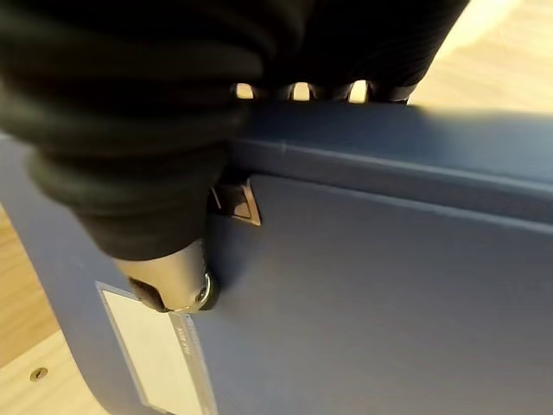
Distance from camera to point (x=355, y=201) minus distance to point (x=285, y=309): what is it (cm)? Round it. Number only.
-2
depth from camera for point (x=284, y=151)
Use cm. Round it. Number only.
7
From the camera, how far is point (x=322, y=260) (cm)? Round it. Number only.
8
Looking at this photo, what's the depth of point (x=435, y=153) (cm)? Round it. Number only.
7
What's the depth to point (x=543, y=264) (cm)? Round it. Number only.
6
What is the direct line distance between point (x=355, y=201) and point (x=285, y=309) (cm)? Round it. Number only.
4
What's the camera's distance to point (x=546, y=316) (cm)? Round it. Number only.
7
